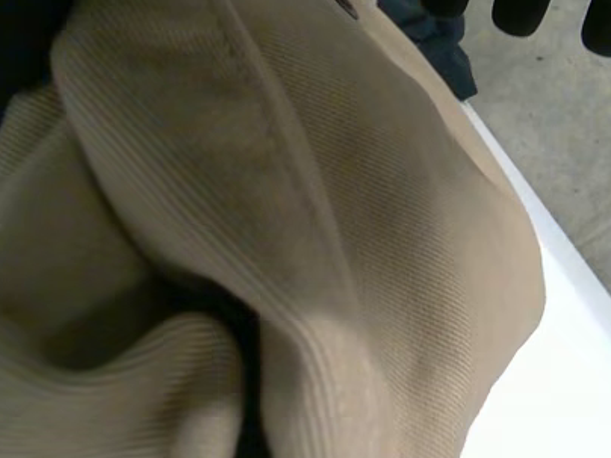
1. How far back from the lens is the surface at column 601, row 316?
462 millimetres
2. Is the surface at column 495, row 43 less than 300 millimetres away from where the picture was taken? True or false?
False
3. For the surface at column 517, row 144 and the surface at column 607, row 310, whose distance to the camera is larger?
The surface at column 517, row 144
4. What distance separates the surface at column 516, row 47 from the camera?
708 millimetres
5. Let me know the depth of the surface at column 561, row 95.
660 millimetres
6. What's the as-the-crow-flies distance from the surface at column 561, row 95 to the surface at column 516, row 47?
93 millimetres
